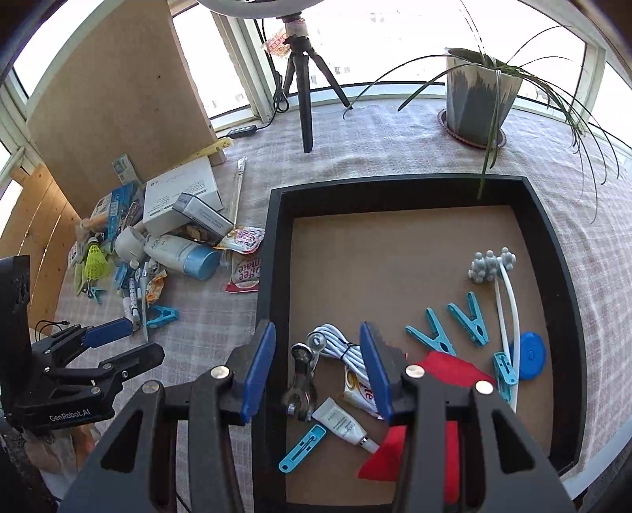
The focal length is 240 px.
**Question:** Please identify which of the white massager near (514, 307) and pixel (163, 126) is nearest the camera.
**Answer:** The white massager near (514, 307) is the nearer one.

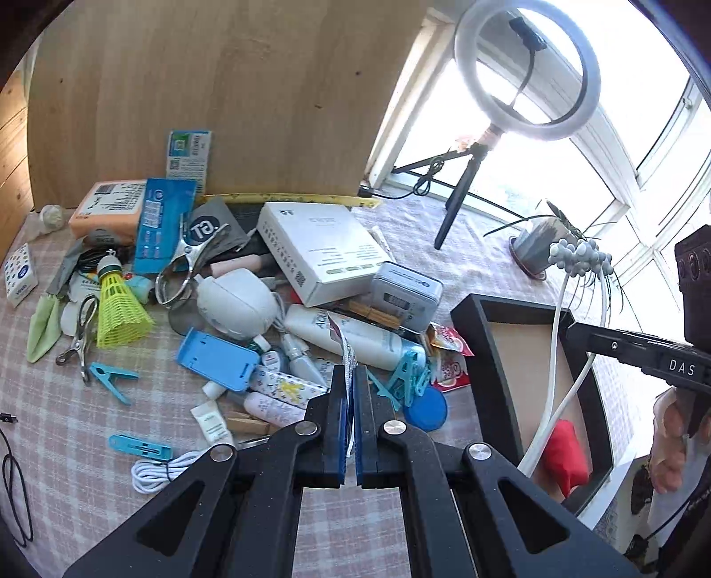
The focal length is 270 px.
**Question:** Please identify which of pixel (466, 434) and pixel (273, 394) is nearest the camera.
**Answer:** Pixel (273, 394) is the nearer one.

